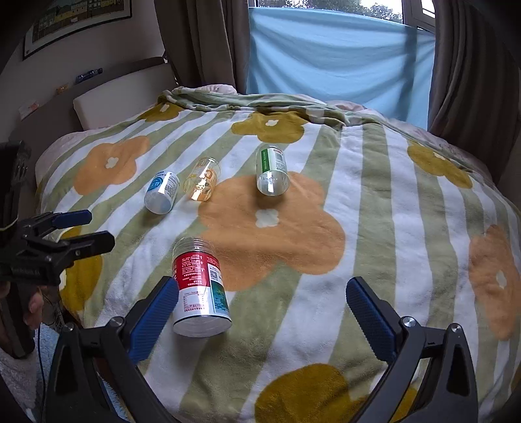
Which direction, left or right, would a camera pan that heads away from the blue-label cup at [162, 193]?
right
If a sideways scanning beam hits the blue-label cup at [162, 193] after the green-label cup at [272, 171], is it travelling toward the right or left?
left
